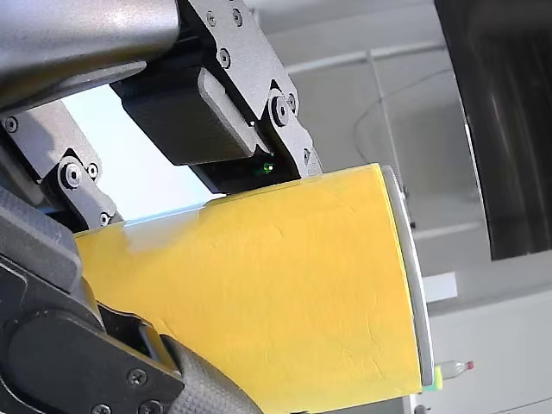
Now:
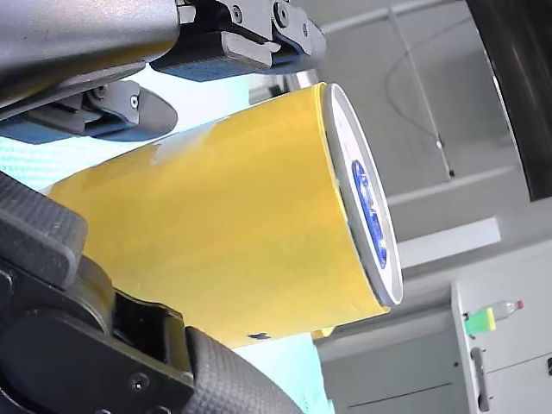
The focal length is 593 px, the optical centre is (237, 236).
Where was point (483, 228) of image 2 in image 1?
[441, 281]
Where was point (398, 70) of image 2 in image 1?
[368, 117]
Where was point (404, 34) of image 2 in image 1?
[380, 80]
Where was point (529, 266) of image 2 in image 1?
[484, 325]
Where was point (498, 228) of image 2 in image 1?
[455, 283]
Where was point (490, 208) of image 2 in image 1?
[451, 263]
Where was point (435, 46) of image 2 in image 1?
[410, 95]
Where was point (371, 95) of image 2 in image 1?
[338, 140]
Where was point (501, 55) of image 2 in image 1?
[477, 109]
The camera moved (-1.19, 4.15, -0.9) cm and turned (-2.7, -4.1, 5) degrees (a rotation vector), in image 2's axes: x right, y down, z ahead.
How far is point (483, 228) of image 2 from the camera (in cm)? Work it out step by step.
In image 1: (441, 281)
Lens distortion: too large to triangulate
Depth ≈ 228.5 cm
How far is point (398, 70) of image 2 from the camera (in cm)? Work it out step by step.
In image 1: (368, 117)
Lens distortion: too large to triangulate
Depth ≈ 238.8 cm
